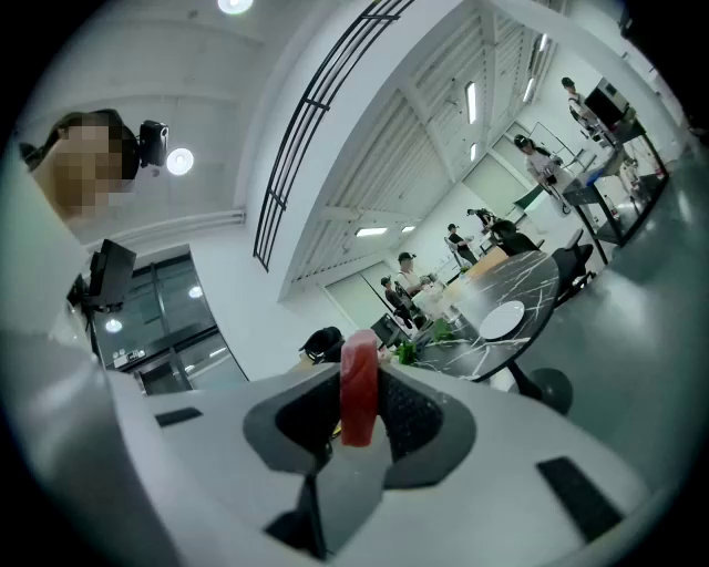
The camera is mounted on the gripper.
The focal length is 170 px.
So how far away from us is the plate in this picture?
Answer: 0.39 metres.
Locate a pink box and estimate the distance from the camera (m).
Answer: There isn't a pink box in this view.
